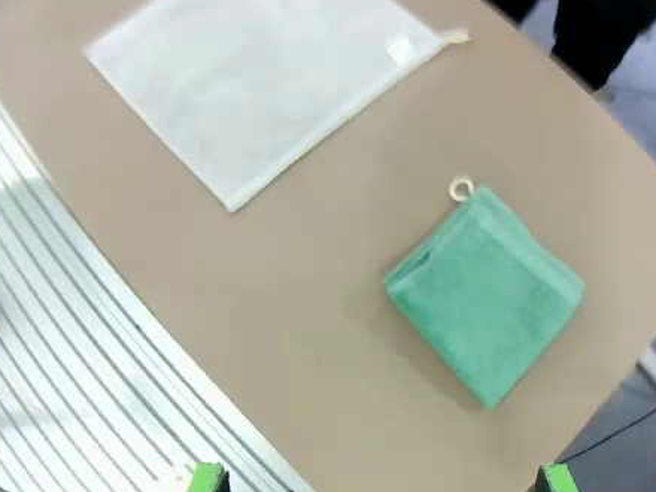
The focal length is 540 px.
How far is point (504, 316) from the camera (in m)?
0.565
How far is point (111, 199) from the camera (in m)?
0.564
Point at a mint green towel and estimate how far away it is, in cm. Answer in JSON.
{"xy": [482, 291], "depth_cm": 56.7}
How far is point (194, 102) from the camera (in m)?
0.595
